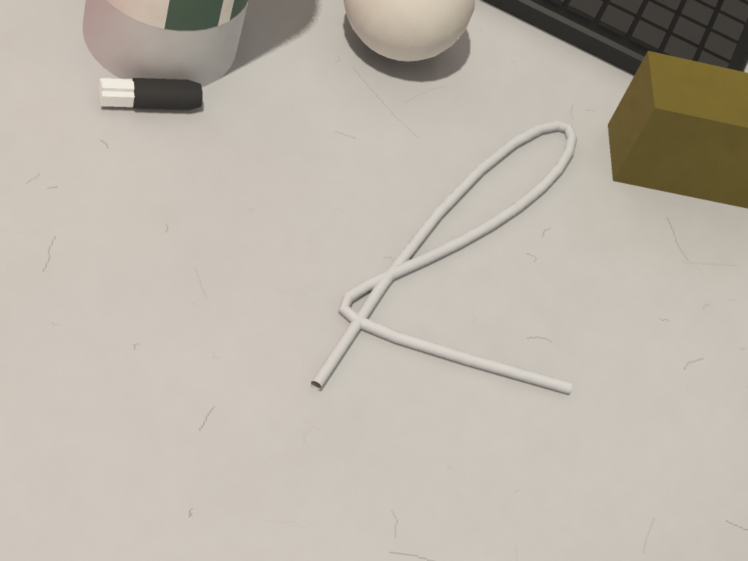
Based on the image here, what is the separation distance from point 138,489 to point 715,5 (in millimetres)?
448

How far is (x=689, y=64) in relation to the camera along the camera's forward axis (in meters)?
0.706

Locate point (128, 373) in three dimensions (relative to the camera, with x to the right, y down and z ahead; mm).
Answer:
(-100, 38, 581)

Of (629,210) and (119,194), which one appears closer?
(119,194)

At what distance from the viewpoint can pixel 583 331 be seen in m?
0.656

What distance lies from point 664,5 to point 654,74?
113 mm

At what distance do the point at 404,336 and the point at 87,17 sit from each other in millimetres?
218

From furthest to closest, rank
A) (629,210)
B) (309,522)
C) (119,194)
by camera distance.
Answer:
1. (629,210)
2. (119,194)
3. (309,522)

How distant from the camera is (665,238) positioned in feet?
2.316

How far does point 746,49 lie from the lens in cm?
79.1

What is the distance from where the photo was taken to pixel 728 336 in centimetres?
67.7

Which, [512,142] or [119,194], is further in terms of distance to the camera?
[512,142]

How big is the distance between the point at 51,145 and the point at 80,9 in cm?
9.2

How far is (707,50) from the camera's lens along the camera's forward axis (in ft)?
2.554

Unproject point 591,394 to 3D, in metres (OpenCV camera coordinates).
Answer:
(0.097, 0.051, 0.635)

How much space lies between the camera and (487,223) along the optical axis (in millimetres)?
675

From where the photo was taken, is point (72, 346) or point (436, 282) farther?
point (436, 282)

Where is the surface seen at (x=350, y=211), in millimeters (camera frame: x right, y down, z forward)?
(-11, -32, 665)

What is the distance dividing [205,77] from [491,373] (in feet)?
0.657

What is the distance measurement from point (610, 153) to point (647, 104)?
0.048m

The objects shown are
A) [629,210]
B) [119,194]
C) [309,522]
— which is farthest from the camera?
[629,210]

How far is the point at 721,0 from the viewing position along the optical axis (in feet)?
2.668

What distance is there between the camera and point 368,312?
0.625m
